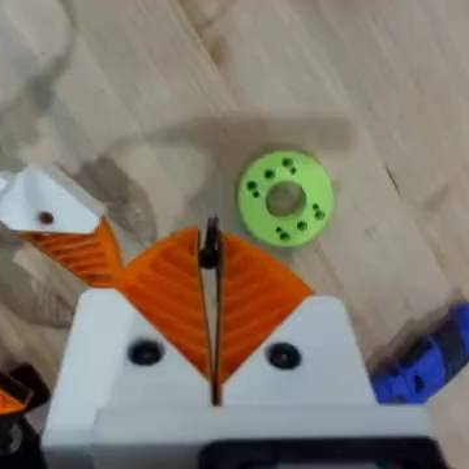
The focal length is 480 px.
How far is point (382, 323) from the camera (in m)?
0.485
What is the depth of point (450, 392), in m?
0.502
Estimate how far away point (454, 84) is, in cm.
43.7
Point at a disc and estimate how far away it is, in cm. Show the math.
Position in the image: (284, 197)
Edges: (237, 198), (332, 198)
Size in the image = 332 − 237 = 95 px
True size ≈ 8.8 cm
Depth = focal length × true size / size in the image = 480 × 8.8 / 95 = 44.5 cm
